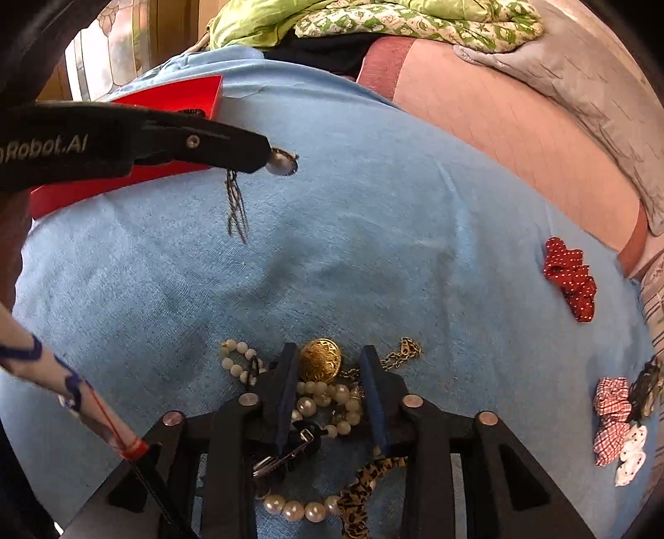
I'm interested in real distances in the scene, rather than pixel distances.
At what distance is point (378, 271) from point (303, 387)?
85 mm

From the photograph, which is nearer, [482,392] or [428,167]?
[482,392]

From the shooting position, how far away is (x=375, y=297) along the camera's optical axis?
149 mm

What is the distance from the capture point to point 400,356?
13.1cm

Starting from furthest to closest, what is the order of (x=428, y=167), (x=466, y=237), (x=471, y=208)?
(x=428, y=167), (x=471, y=208), (x=466, y=237)

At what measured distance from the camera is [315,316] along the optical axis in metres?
0.136

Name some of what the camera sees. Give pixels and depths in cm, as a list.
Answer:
- gold pendant (320, 358): 11.9 cm

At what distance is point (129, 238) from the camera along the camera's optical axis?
0.459 ft

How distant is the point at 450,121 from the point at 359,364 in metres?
0.476

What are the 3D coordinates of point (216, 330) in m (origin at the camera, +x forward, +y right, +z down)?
(0.121, -0.057, 0.023)

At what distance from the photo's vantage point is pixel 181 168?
0.180 metres

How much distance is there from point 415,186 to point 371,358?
0.181 m

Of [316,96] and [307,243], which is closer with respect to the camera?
[307,243]

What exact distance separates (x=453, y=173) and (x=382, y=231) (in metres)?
0.162

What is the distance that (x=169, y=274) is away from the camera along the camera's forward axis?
13.2 cm

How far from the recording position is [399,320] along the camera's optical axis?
14.3 centimetres

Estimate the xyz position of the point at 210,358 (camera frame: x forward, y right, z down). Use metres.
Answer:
(0.112, -0.058, 0.035)

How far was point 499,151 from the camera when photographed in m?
0.347
